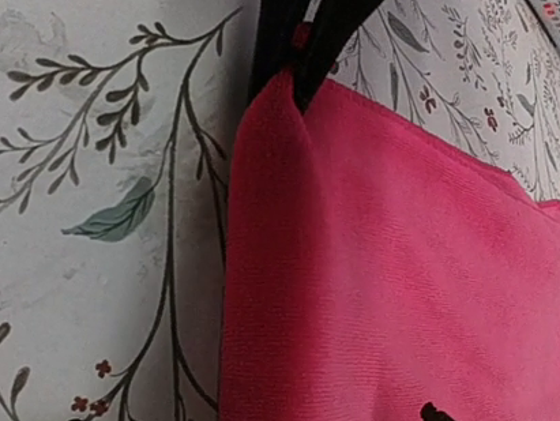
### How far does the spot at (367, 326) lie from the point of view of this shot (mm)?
143

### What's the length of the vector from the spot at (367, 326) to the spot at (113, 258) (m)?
0.081

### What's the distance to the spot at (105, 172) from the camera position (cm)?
11.0

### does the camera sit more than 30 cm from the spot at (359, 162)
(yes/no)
No

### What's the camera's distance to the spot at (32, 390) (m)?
0.088

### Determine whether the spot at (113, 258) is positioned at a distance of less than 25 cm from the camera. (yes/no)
Yes

